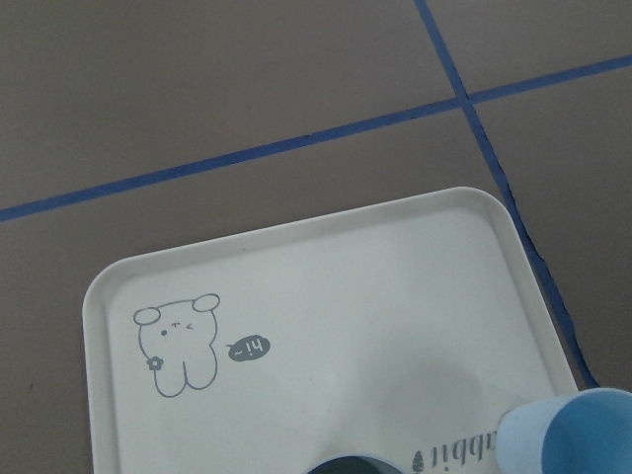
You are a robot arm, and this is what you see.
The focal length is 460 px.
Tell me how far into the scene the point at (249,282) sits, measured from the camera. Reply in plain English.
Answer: Looking through the camera, the point at (249,282) is about 32.8 cm away.
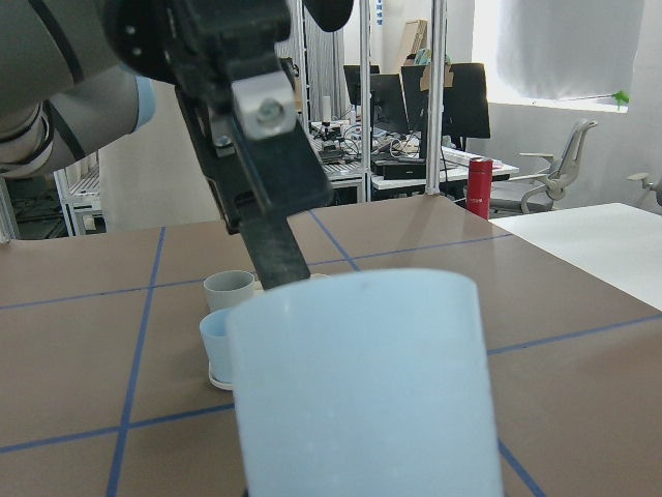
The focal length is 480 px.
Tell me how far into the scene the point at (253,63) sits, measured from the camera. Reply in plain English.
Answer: Looking through the camera, the point at (253,63) is about 17.9 cm away.
